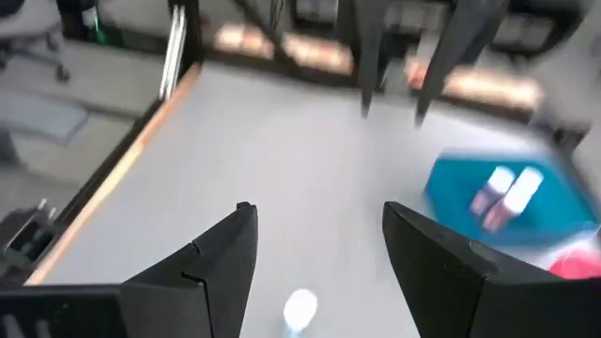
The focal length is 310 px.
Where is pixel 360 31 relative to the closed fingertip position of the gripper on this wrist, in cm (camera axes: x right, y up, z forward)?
(3.1, 10.9, 9.5)

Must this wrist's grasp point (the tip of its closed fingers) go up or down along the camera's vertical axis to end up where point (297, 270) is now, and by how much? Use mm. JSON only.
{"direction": "down", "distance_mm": 106}

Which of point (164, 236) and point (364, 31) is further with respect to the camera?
point (164, 236)

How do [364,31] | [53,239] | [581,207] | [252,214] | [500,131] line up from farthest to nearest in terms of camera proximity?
[500,131]
[581,207]
[53,239]
[364,31]
[252,214]

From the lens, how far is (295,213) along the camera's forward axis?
0.41 metres

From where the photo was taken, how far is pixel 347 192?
17.60 inches

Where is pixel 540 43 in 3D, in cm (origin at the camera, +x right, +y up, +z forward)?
(16.3, 8.2, 20.3)

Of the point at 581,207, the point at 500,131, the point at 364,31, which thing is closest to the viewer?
the point at 364,31

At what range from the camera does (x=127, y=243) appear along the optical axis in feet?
1.17

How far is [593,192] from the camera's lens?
0.49m

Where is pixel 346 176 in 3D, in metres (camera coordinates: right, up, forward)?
(0.074, -0.017, 0.468)

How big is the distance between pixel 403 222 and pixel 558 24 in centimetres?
19.6

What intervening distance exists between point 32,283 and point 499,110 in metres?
0.77

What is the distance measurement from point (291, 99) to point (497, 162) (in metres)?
0.36

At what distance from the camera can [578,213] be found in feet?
1.33

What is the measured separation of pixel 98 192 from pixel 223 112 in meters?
0.23

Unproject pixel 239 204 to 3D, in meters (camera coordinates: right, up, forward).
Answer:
(-0.079, -0.052, 0.410)

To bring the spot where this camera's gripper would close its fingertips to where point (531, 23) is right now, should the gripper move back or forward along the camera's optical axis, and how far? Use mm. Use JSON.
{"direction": "forward", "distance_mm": 83}

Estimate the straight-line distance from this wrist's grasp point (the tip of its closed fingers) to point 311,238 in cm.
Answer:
29.2

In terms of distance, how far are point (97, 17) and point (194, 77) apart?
9.48 inches

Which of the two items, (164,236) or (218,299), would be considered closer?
(218,299)

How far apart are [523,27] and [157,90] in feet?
1.78

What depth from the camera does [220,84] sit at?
0.59 m

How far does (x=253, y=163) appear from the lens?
0.46m

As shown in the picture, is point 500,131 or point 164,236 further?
point 500,131

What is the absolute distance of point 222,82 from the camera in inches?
23.48

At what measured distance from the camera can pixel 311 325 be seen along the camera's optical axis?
0.32 meters
